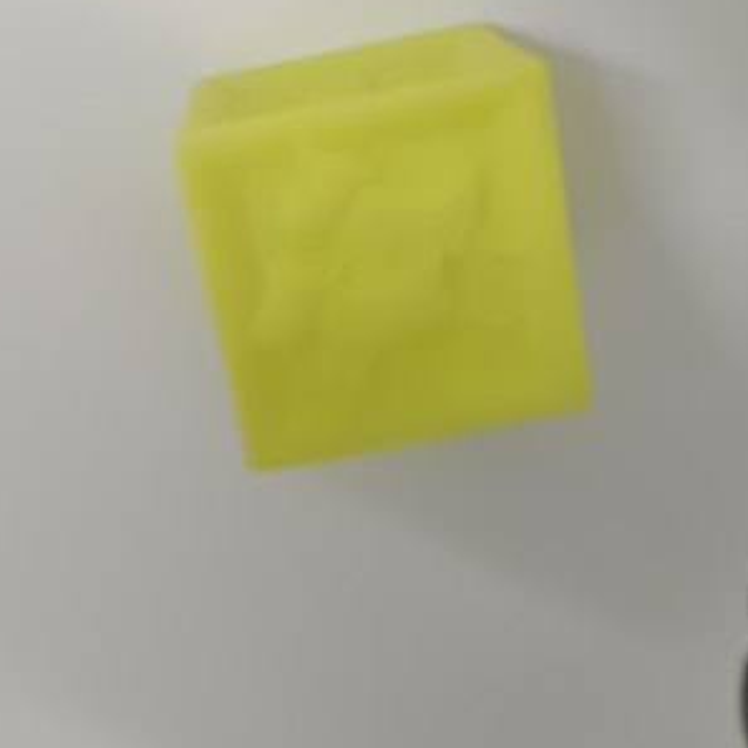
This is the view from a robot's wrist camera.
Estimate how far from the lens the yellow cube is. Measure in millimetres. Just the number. 183
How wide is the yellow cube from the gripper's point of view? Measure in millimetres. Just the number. 52
